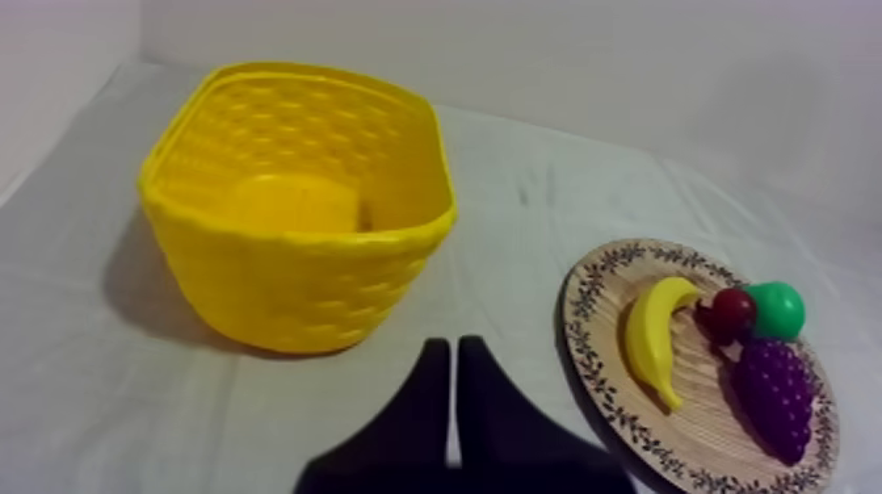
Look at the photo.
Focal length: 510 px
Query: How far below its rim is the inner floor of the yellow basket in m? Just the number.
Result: 0.11
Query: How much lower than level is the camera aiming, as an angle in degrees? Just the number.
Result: 38
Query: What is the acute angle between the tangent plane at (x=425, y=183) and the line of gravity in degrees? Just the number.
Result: 10
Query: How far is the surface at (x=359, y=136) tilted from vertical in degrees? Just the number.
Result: 9
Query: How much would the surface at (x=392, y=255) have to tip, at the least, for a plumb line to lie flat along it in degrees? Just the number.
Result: 9
